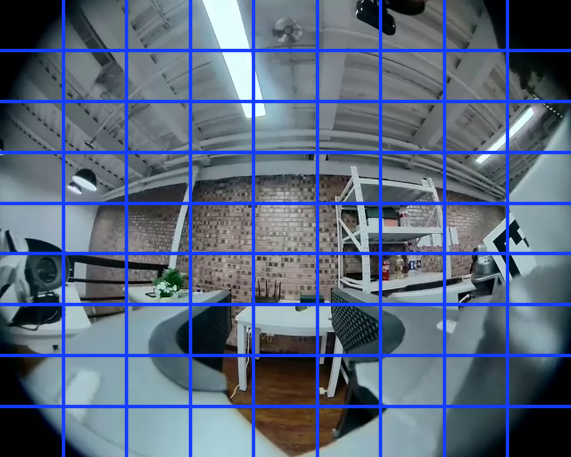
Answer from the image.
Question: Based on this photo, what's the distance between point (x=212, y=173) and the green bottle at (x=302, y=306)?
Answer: around 2.21 m

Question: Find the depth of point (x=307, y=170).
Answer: around 1.83 m

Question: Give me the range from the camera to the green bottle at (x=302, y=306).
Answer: around 1.07 m

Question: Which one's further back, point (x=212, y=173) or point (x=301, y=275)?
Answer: point (x=212, y=173)

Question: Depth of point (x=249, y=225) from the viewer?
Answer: around 1.66 m

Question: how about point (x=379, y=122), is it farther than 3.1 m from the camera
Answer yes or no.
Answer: no

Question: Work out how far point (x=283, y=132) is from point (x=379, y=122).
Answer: around 1.41 m

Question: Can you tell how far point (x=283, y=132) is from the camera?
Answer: around 1.36 m

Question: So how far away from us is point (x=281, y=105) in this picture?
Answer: around 1.35 m

